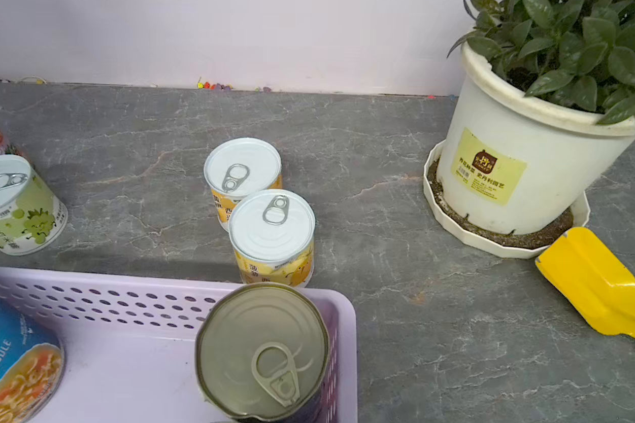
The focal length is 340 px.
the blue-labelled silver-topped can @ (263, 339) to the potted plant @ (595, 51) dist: 25.5cm
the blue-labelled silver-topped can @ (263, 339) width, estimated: 7.4cm
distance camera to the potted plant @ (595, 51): 20.7cm
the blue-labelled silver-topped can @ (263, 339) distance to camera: 19.1cm
